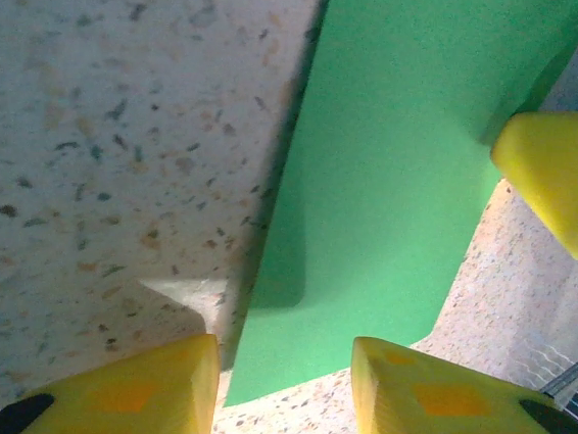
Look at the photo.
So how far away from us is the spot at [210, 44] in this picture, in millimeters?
Approx. 62 mm.
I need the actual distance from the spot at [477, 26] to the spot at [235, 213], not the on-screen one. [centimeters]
Approx. 7.5 cm.
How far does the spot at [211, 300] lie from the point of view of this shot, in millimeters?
Approx. 89 mm.
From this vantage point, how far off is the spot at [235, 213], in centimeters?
Approx. 8.1 cm.
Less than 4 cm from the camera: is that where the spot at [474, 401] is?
Nope.
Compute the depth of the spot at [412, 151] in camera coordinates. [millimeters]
Approx. 105 mm.
